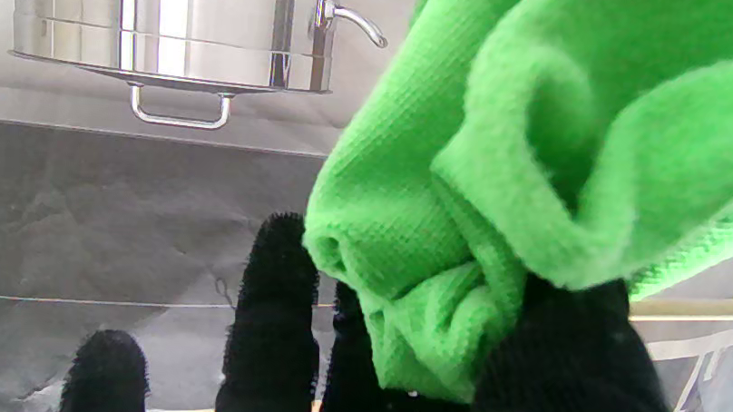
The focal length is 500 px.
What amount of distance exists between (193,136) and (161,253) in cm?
12.6

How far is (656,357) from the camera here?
2.583 feet

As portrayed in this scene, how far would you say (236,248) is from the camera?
1.710 ft

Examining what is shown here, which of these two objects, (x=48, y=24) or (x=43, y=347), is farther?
(x=43, y=347)

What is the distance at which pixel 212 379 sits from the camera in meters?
0.558

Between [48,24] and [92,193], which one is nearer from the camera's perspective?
[48,24]

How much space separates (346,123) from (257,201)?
12.1cm

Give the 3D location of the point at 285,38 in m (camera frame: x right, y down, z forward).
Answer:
(-0.077, -0.159, 0.474)

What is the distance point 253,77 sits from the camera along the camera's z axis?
476 mm

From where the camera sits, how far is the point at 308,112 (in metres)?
0.499

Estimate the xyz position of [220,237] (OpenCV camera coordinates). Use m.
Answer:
(-0.152, 0.033, 0.513)

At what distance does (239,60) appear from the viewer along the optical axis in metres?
0.469

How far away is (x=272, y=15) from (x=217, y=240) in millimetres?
230

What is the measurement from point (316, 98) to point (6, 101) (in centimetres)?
27.7

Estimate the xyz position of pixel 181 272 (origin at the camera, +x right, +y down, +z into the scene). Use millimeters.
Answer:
(-194, 70, 514)

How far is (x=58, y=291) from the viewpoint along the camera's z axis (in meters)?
0.486

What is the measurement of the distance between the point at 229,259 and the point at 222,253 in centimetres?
1.0

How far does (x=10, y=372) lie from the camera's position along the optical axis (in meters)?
0.487

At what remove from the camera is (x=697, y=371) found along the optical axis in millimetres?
856

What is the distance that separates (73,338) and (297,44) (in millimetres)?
375
